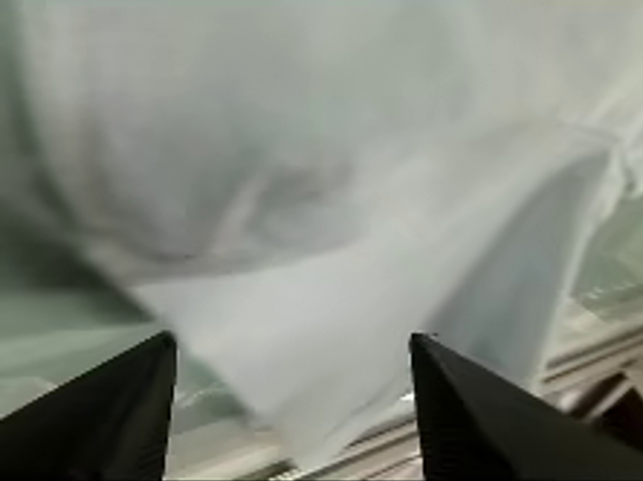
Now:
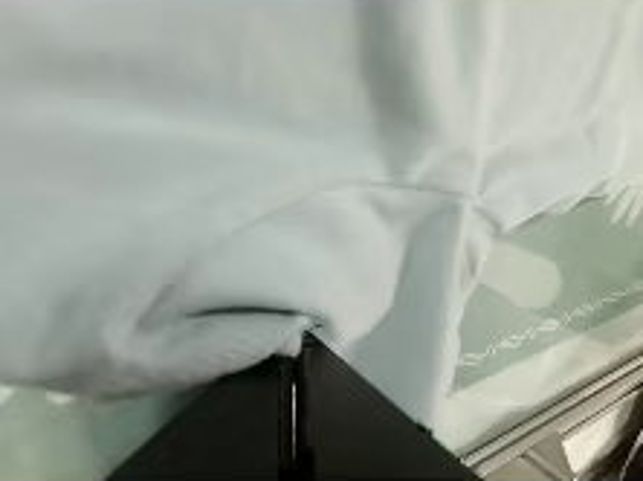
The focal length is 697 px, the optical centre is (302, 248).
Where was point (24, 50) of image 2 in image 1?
out of view
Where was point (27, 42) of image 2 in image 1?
out of view
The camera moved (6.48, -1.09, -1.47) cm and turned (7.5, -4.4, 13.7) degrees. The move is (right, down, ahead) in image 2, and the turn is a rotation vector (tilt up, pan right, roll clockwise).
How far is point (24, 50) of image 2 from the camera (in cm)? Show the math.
In image 1: out of view, so can't triangulate
Depth ≈ 13.9 cm
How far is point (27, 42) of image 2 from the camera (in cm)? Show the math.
In image 1: out of view, so can't triangulate
Depth ≈ 13.9 cm
